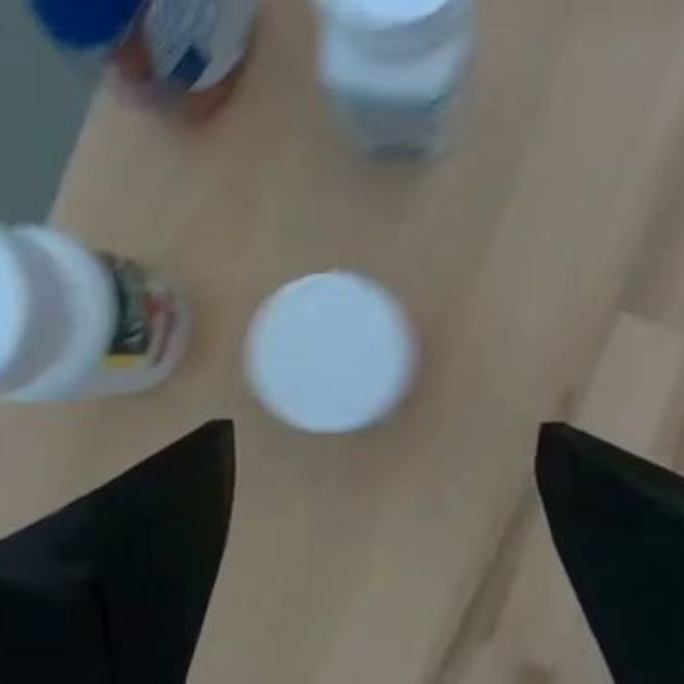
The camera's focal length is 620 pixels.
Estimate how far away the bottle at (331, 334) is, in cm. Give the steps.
Physical size ≈ 3.7 cm
Endpoints: (331, 272), (331, 432)
Apparent size = 432 - 272 = 160 px
Distance = focal length * physical size / apparent size = 620 * 3.7 / 160 = 14.3 cm
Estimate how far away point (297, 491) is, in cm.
22.2
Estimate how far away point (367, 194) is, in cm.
21.6
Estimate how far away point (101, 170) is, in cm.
23.0
